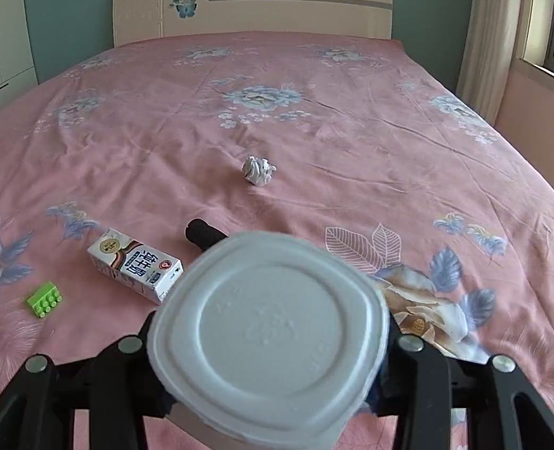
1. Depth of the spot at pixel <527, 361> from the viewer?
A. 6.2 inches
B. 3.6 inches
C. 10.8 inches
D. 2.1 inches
C
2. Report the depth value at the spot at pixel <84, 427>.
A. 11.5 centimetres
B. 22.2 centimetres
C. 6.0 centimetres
B
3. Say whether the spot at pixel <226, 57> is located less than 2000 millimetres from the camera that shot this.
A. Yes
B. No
A
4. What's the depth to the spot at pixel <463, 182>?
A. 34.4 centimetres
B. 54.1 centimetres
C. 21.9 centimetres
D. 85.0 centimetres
B
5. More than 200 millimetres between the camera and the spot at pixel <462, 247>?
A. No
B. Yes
B
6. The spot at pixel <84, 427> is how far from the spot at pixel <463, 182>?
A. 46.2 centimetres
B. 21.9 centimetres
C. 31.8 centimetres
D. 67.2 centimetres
D
